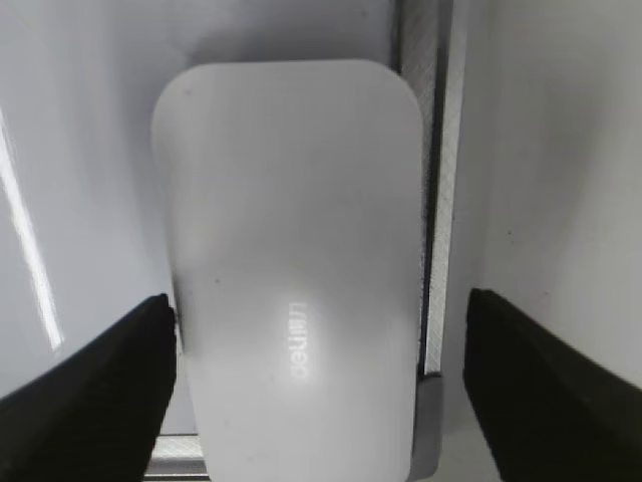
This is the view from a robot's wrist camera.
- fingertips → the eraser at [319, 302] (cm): 0.6
